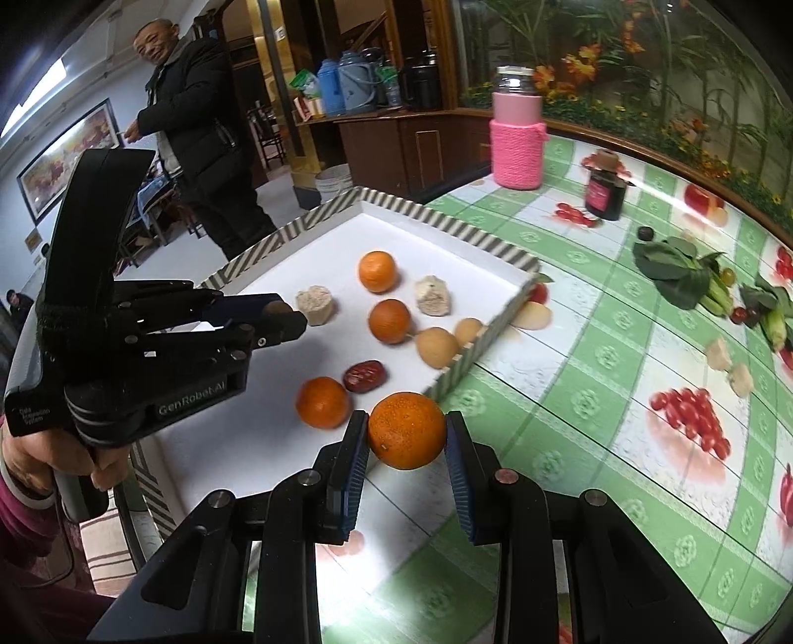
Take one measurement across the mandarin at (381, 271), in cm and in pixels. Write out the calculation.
True span ≈ 3.1 cm
Edges: (358, 276), (396, 268)
Span in the image = √((396 − 358)² + (276 − 268)²) = 39 px
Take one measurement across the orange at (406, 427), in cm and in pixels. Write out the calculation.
True span ≈ 2.9 cm
Edges: (406, 392), (406, 469)
Span in the image = 469 − 392 = 77 px
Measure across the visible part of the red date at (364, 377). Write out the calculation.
True span ≈ 2.0 cm
Edges: (357, 363), (371, 390)
Span in the image = √((371 − 357)² + (390 − 363)²) = 30 px
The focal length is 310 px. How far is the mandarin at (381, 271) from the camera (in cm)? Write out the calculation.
Depth = focal length × true span ÷ span in the image = 310 × 3.1 ÷ 39 = 24.6 cm
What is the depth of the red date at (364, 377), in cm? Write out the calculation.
Depth = focal length × true span ÷ span in the image = 310 × 2.0 ÷ 30 = 20.7 cm
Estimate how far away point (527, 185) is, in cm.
37.3
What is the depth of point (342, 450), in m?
0.089
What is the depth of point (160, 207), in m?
2.443
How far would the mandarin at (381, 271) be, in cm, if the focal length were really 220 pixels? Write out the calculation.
Depth = focal length × true span ÷ span in the image = 220 × 3.1 ÷ 39 = 17.5 cm
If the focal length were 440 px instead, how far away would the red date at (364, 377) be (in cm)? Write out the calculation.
Depth = focal length × true span ÷ span in the image = 440 × 2.0 ÷ 30 = 29.3 cm
